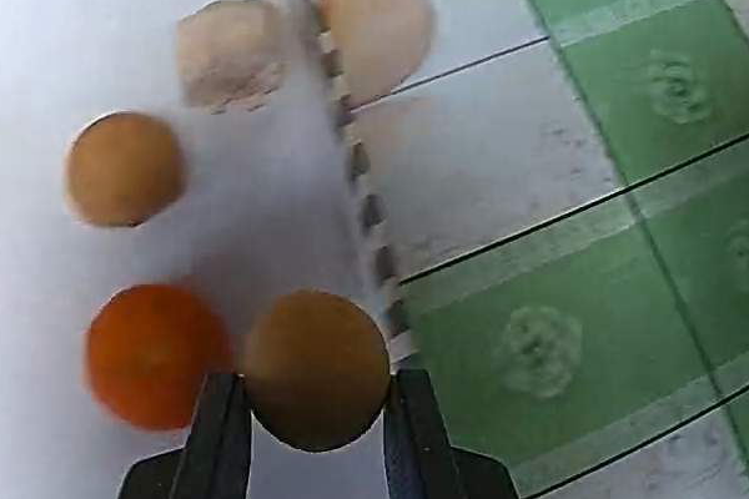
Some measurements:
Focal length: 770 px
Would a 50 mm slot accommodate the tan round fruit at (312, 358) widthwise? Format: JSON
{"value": true}
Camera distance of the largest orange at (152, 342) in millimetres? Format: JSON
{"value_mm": 153}
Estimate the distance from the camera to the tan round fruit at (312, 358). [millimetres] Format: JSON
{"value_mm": 110}
